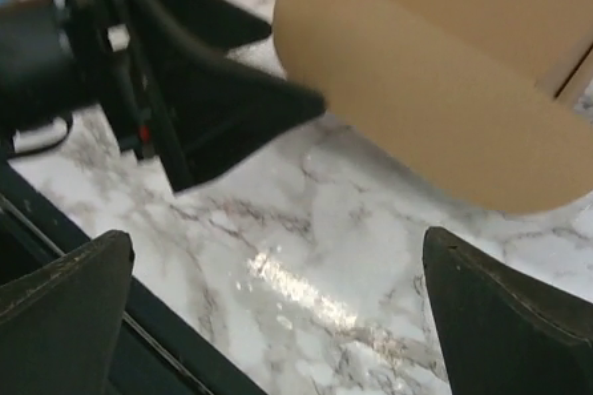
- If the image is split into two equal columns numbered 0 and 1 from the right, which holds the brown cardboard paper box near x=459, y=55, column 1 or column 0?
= column 0
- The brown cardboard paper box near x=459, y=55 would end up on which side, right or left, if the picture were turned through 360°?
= right
